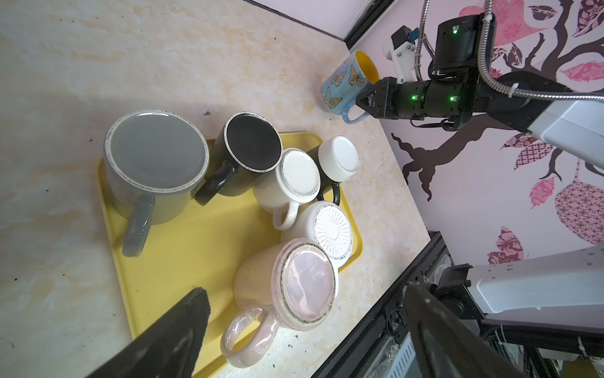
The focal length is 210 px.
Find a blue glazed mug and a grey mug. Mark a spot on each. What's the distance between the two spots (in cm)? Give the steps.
Blue glazed mug: at (355, 75), depth ≈ 43.2 cm
Grey mug: at (156, 155), depth ≈ 18.0 cm
Difference in the image plane ≈ 29.2 cm
Depth difference = 43.2 - 18.0 = 25.2 cm
Total distance = sqrt(difference in the image plane^2 + depth difference^2) = sqrt(29.2^2 + 25.2^2) = 38.6 cm
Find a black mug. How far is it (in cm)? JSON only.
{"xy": [246, 151], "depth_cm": 25.4}
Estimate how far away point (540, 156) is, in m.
0.528
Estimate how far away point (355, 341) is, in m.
0.375
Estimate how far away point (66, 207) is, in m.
0.217
